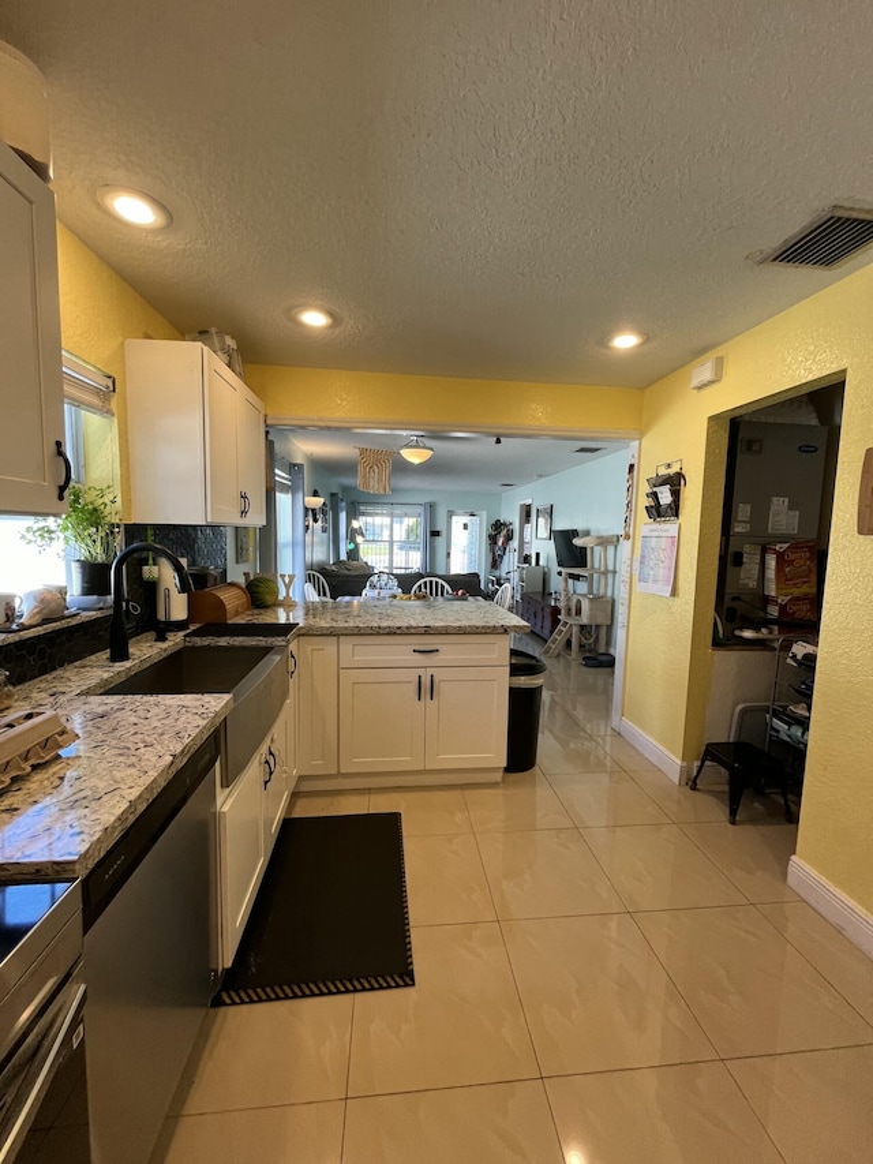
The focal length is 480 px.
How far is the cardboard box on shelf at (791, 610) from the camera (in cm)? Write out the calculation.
Opposite edges: (765, 608), (817, 608)
Physical size ≈ 29.8 cm
Size in the image = 817 - 765 = 52 px
Distance = focal length × physical size / size in the image = 480 × 29.8 / 52 = 275.1 cm
